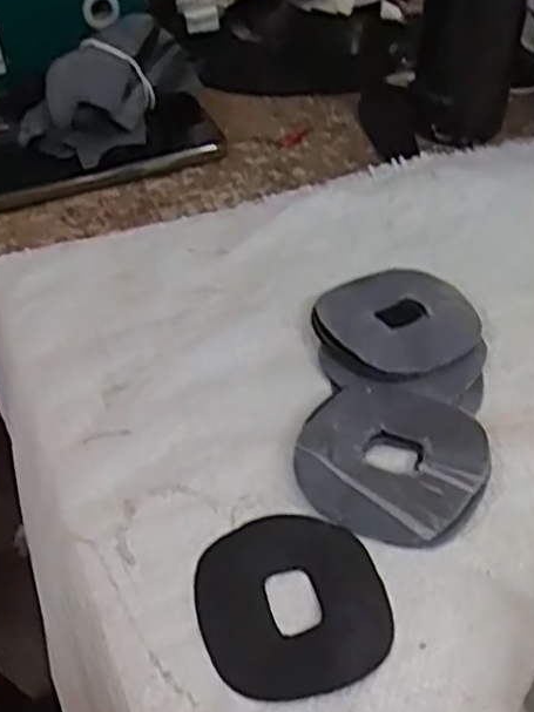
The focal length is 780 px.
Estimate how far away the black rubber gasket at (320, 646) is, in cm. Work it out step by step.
Endpoints: (195, 612), (392, 612)
Real span ≈ 8.1 cm
Span in the image = 392 − 195 = 197 px
Distance from the camera = focal length × real span / span in the image = 780 × 8.1 / 197 = 32.1 cm
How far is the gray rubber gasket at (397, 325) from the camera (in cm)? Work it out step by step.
Endpoints: (313, 324), (482, 324)
Real span ≈ 9.0 cm
Span in the image = 482 − 313 = 169 px
Distance from the camera = focal length × real span / span in the image = 780 × 9.0 / 169 = 41.5 cm
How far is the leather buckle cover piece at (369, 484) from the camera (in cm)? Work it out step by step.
Endpoints: (293, 465), (491, 465)
Real span ≈ 9.2 cm
Span in the image = 491 − 293 = 198 px
Distance from the camera = focal length × real span / span in the image = 780 × 9.2 / 198 = 36.2 cm
